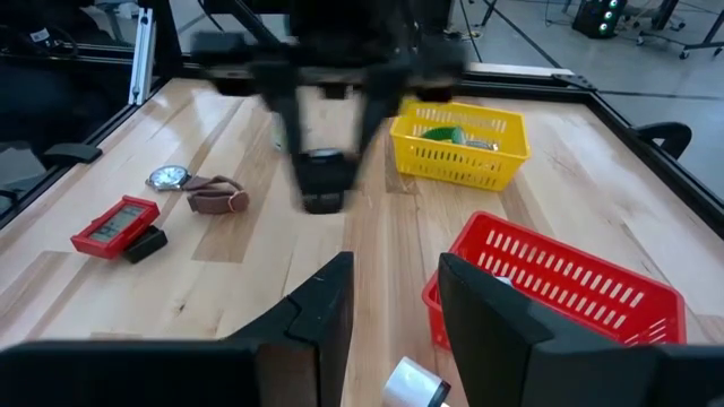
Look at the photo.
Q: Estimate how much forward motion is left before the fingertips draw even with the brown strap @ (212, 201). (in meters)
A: 0.244 meters
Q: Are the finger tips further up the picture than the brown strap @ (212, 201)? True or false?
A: false
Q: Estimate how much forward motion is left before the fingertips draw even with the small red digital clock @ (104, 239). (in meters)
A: 0.179 meters
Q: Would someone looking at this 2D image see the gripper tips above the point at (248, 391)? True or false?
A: true
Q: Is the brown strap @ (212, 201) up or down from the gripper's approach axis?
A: down
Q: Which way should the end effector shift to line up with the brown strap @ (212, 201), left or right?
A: left
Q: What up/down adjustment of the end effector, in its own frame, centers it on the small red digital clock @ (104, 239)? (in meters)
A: 0.079 meters down
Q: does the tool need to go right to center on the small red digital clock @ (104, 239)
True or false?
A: false
